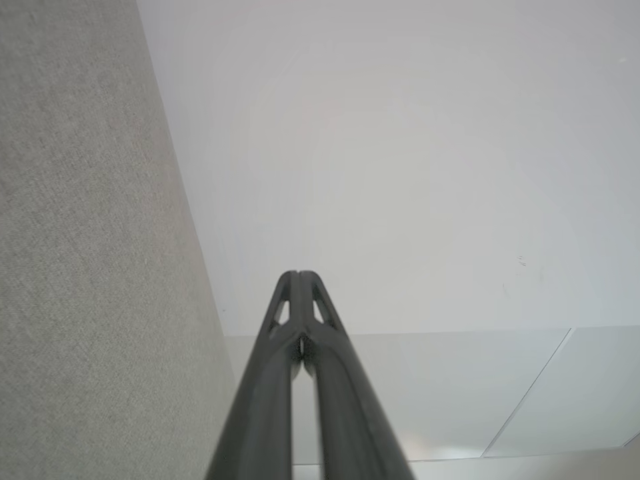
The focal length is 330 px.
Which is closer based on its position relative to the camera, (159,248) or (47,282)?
(47,282)

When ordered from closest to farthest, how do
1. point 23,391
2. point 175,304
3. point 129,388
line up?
point 23,391, point 129,388, point 175,304

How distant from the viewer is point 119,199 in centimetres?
23.9

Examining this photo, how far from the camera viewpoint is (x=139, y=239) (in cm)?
26.7

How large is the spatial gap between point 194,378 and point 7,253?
0.967 ft

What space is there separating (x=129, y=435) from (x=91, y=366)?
0.081 meters

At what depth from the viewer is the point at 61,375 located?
0.177 metres

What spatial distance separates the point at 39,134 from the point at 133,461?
0.250 metres

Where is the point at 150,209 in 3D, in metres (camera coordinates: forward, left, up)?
(0.290, 0.157, 0.028)

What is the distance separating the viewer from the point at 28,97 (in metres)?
0.155

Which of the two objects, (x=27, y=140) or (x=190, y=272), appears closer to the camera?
(x=27, y=140)

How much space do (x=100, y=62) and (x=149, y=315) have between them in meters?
0.206

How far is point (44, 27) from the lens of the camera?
166mm

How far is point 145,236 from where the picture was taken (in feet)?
0.909

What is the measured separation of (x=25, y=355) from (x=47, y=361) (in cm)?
1.6

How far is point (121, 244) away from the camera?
9.43 inches

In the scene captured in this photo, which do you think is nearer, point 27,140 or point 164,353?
point 27,140

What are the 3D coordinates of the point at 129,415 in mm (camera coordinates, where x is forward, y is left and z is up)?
(245, 148, -137)

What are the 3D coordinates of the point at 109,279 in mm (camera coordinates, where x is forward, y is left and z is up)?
(221, 150, -28)

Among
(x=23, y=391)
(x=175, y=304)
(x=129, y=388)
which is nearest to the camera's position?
(x=23, y=391)

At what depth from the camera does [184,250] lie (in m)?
0.376

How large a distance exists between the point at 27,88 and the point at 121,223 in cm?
10.8

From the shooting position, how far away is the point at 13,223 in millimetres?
146
